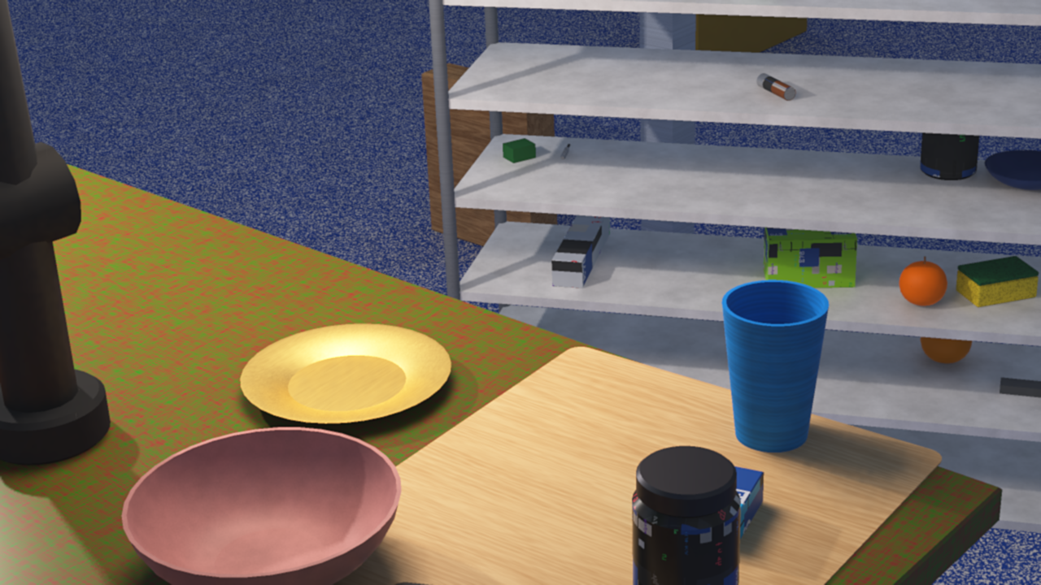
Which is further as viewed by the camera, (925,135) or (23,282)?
(925,135)

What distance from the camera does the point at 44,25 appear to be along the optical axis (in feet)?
15.24

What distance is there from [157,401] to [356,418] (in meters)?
0.17

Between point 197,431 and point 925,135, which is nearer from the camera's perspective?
point 197,431

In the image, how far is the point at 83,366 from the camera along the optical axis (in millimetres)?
1370

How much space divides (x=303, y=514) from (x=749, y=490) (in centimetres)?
29.7

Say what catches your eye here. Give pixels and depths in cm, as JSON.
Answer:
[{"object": "jar", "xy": [686, 518], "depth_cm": 92.8}, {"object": "cup", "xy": [773, 360], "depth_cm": 116.6}]

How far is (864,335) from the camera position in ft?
8.10

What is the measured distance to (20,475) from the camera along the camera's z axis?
1219 millimetres

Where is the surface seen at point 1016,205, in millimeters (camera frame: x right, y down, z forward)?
(633, -112, 2177)

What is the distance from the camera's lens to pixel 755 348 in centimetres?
116.5

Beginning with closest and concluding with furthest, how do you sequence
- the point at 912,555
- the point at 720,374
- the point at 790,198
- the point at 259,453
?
the point at 912,555, the point at 259,453, the point at 790,198, the point at 720,374

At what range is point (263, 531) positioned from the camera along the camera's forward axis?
1132mm

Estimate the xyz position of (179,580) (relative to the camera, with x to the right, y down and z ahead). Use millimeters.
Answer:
(-204, 173, 1020)

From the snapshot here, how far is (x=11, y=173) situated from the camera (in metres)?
1.16

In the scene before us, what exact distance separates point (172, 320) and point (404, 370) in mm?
233

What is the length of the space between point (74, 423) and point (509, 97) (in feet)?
3.56

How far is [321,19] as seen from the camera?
181.12 inches
